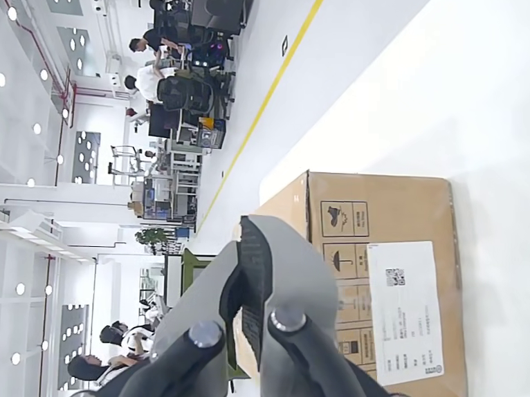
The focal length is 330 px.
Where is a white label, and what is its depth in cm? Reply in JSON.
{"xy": [400, 270], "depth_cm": 30.8}
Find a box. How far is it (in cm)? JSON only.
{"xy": [344, 214], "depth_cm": 30.1}
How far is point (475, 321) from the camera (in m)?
0.310
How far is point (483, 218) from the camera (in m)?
0.300
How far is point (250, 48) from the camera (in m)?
3.589
